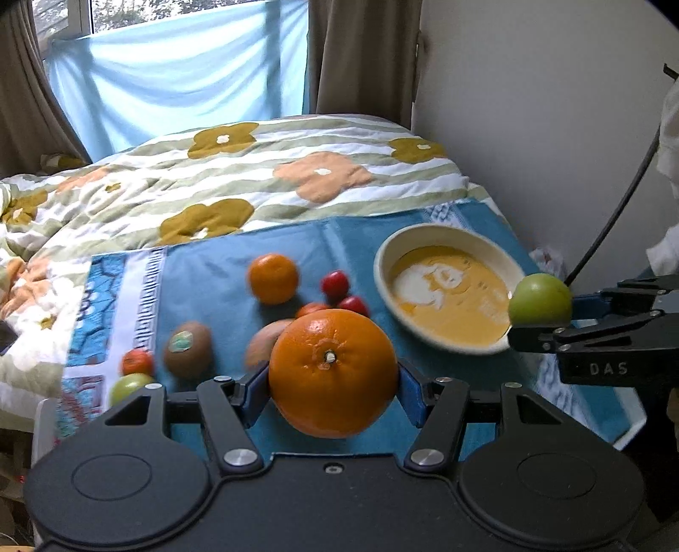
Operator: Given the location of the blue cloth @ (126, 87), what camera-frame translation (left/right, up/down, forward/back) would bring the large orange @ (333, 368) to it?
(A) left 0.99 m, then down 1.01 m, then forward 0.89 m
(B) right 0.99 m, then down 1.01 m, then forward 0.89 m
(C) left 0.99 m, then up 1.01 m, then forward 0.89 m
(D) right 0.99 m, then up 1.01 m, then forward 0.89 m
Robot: (C)
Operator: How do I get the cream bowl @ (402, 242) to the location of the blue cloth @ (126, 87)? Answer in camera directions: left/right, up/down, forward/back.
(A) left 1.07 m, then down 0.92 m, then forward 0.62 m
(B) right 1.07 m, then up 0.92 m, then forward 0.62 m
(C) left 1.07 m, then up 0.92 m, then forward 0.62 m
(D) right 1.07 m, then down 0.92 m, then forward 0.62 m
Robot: (C)
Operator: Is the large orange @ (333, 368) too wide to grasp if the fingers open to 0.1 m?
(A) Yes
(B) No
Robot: (B)
